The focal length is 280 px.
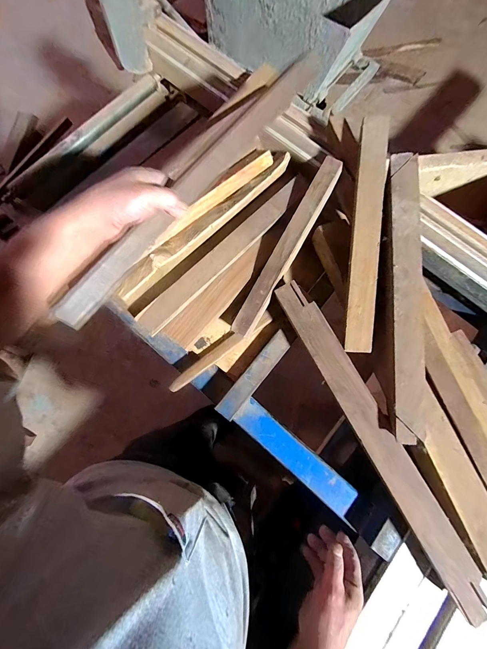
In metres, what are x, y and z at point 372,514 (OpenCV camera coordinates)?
(0.239, 0.351, 0.514)

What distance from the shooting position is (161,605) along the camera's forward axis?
0.671 ft

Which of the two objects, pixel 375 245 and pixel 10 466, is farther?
pixel 375 245

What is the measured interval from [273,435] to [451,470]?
0.303 m

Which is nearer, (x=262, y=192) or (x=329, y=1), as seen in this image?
(x=262, y=192)

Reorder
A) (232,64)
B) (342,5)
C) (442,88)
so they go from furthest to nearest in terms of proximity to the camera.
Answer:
(442,88), (342,5), (232,64)

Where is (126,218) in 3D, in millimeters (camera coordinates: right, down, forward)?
(-135, -122, 321)

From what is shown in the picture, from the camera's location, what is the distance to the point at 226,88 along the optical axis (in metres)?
0.650

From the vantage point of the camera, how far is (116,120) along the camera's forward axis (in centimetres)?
70.5

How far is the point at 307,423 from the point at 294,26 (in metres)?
1.555

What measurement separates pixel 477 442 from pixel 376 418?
0.170 m

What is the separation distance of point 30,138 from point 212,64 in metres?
1.511

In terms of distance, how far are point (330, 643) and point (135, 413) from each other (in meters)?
1.265

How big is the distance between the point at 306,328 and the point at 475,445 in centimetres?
33.7

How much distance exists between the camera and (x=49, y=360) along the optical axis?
1.278 m

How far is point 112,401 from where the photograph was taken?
140.1 cm

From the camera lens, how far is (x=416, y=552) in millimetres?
478

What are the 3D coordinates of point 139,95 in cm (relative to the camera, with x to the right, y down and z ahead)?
(-26.4, -58.4, 70.9)

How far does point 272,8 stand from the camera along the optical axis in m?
0.999

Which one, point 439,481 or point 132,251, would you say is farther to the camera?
point 439,481

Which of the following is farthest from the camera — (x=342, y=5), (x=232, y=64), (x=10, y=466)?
(x=342, y=5)

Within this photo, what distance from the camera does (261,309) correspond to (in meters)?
0.539

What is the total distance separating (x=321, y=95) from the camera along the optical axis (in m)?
1.147
